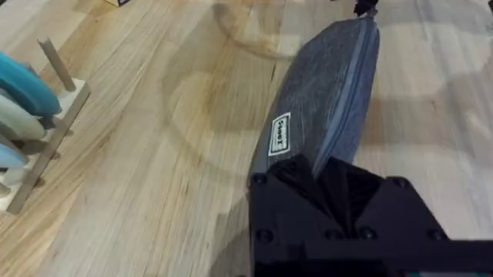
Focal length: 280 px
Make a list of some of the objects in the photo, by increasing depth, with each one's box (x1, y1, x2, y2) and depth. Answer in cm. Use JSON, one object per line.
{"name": "beige plate", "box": [0, 93, 45, 140], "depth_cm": 17.9}
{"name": "light blue plate", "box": [0, 52, 61, 116], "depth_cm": 18.2}

